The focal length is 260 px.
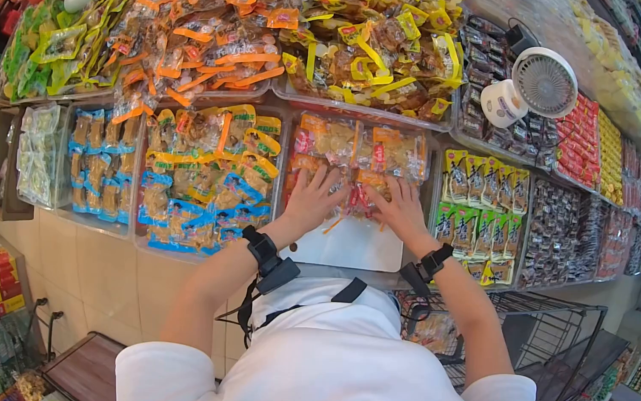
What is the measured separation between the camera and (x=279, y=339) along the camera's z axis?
0.719ft

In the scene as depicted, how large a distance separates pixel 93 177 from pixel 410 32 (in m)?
0.727

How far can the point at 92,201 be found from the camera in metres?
0.472

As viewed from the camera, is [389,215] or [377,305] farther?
[389,215]

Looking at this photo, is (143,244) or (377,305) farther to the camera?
(143,244)

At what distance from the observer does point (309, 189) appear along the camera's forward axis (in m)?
0.455

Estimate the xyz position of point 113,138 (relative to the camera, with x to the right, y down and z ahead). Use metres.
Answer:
(-0.478, -0.142, 0.453)

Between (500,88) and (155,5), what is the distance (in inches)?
23.01

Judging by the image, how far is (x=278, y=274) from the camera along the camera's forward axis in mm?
376

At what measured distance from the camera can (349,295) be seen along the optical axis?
0.388 meters

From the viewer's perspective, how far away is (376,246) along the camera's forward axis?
1.813 feet

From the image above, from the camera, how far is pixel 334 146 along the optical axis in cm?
44.6

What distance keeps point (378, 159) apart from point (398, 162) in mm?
39

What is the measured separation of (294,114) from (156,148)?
0.283 meters

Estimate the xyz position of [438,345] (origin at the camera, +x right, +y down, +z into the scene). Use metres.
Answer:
(0.466, 0.569, 0.836)

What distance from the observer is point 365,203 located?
19.52 inches

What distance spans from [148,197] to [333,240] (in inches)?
15.67

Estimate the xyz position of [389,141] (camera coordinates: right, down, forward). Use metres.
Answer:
(0.123, -0.104, 0.449)

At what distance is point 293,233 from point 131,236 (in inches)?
13.68

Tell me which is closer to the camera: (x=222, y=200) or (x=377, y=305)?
(x=377, y=305)

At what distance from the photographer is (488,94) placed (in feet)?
1.109
